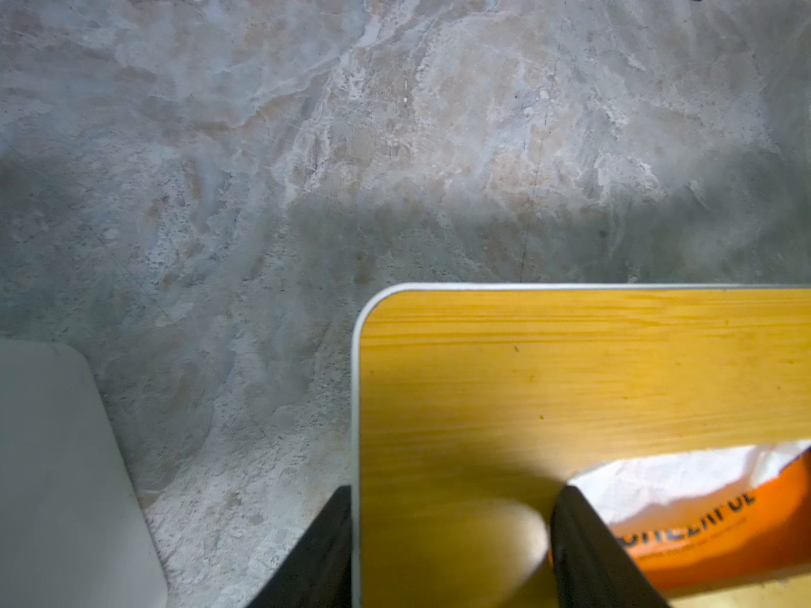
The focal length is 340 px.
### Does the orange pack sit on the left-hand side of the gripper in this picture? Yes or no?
No

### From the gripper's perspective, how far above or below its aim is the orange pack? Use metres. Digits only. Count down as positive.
0.015

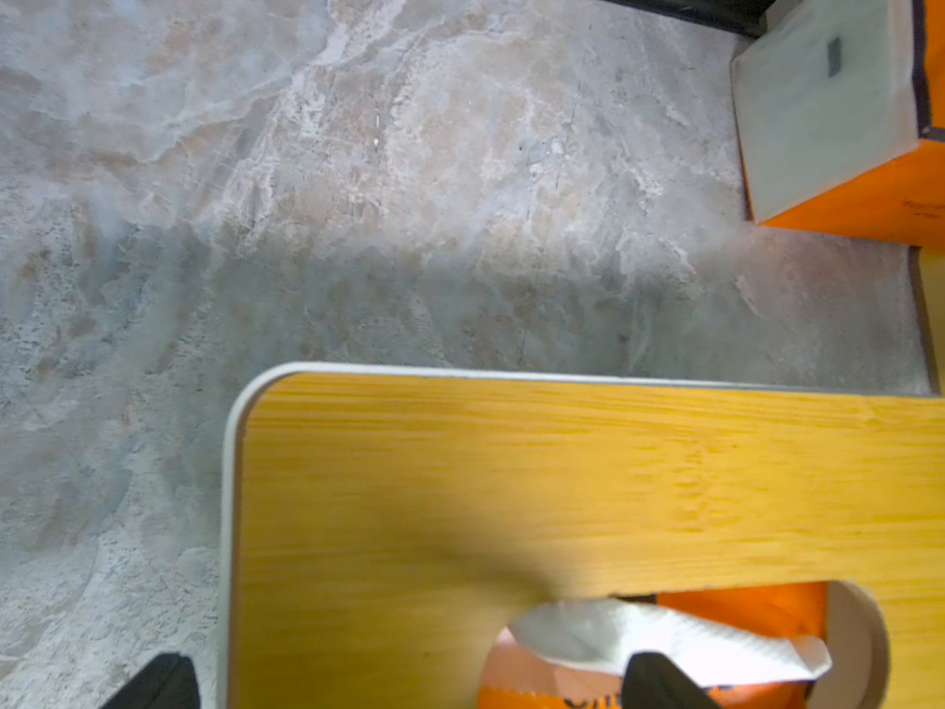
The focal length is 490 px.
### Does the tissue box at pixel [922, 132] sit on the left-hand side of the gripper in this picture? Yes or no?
No

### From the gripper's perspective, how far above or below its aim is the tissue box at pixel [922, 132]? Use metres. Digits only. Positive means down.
-0.089

